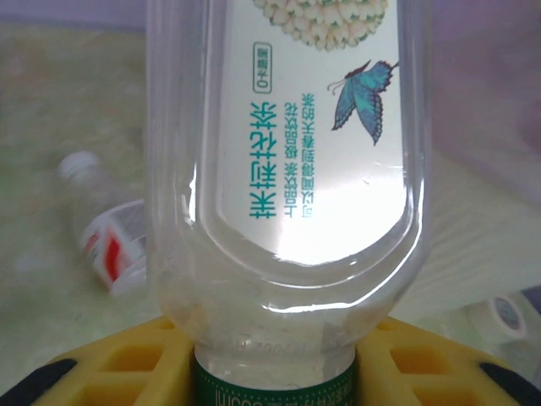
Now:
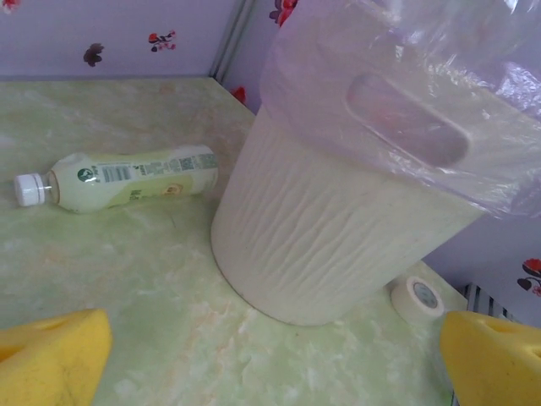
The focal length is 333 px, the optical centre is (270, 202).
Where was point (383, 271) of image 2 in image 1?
[478, 283]
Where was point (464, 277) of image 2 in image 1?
out of view
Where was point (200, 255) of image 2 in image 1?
hidden
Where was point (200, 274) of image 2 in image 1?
hidden
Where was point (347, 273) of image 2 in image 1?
[438, 276]
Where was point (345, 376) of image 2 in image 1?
hidden
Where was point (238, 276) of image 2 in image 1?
hidden
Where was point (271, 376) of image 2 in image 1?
hidden
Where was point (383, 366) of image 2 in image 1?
hidden
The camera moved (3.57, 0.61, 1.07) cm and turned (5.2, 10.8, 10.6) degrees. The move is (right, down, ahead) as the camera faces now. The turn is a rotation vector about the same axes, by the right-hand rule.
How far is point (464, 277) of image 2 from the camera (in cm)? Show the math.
Match in image 1: out of view, so can't triangulate
Depth by eye ≈ 65.7 cm
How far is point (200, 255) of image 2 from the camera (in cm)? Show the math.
Match in image 1: hidden, so can't triangulate
Depth by eye ≈ 39.5 cm
